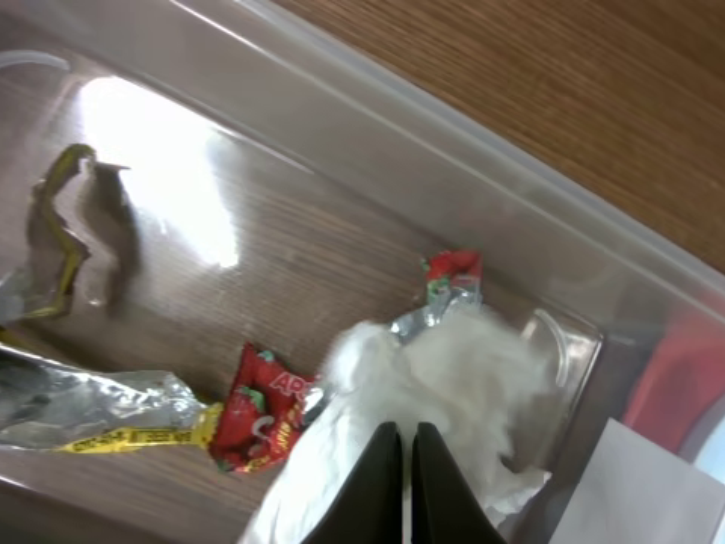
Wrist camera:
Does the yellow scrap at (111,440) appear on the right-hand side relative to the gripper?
No
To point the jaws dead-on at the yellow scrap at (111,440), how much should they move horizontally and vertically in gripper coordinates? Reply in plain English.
Aligning the claw with the yellow scrap at (111,440) in the gripper's own frame takes 0.095 m left and 0.043 m down.
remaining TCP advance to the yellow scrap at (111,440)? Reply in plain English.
Along the tool axis, the yellow scrap at (111,440) sits beyond the tool tip by 0.044 m.
